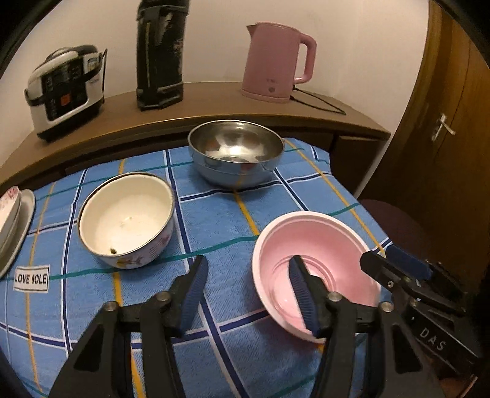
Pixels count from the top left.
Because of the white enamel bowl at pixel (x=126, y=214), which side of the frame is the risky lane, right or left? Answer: left
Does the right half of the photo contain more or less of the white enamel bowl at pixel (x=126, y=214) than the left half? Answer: less
